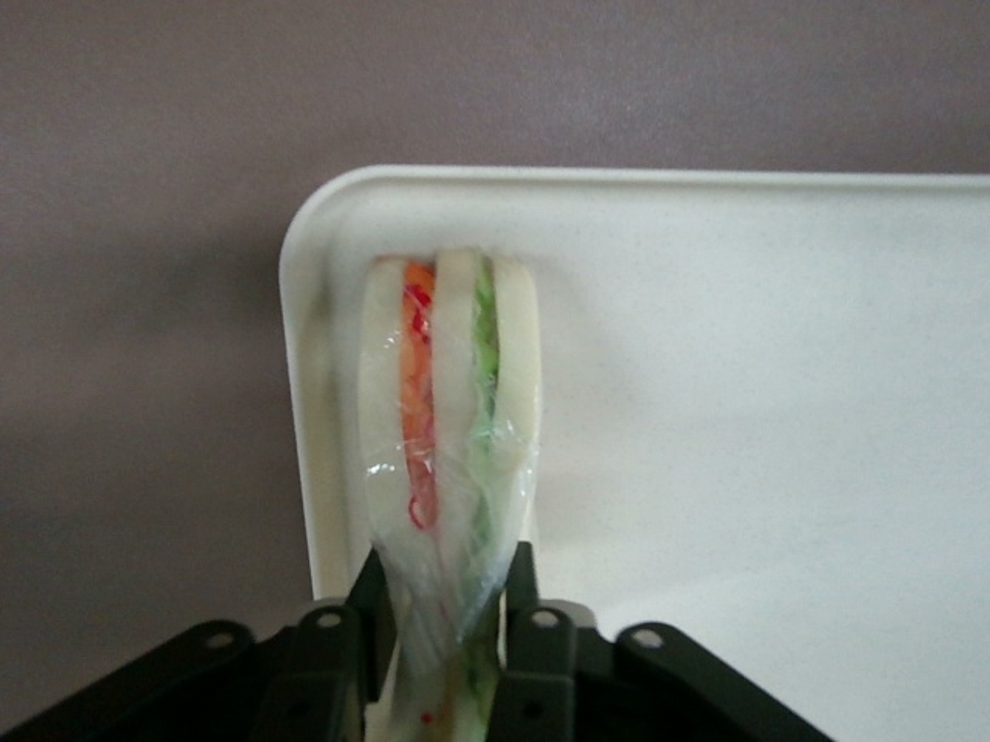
Measured against the claw, the tray @ column 741, row 404 lies right.
Looking down the gripper's axis, the fingertips are behind the tray @ column 741, row 404 by 0.051 m.
Seen from the hand camera, aiming at the sandwich @ column 447, row 466 calls for a shift up.
To line up on the tray @ column 741, row 404, the camera view shows the gripper should go up.
